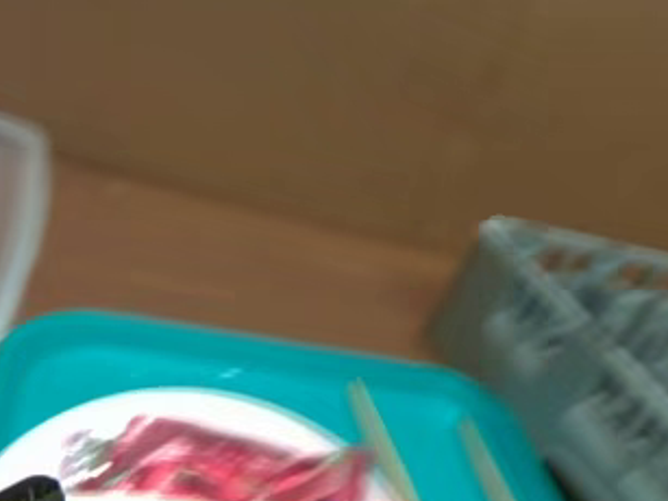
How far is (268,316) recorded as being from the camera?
49.9 cm

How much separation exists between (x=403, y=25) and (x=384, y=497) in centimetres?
39.7

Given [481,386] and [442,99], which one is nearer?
[481,386]

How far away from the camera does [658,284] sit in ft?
2.09

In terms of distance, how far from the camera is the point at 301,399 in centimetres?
42.2

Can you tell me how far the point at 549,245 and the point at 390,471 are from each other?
0.26 meters

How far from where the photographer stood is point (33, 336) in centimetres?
37.4

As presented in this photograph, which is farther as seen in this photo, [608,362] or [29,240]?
[608,362]

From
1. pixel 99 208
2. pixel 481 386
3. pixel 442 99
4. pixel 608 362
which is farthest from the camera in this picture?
pixel 442 99

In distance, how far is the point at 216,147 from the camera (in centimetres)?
61.3

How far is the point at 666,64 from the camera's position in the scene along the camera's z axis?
65.4 cm

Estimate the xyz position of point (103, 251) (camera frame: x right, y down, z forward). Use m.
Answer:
(-0.154, 0.001, 0.498)

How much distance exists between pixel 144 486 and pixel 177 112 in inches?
14.75

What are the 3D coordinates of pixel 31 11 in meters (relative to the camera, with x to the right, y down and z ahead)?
(-0.217, -0.172, 0.539)

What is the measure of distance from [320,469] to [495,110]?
0.42m

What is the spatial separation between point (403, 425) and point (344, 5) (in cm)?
33.7

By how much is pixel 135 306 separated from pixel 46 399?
0.11 metres

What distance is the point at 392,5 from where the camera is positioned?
1.902ft

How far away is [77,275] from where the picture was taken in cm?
46.1

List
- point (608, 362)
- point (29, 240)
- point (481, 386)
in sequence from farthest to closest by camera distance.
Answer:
1. point (481, 386)
2. point (608, 362)
3. point (29, 240)

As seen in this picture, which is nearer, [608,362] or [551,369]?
[608,362]

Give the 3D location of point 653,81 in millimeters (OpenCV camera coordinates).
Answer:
(312, -165, 661)

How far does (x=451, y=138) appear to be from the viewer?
650mm
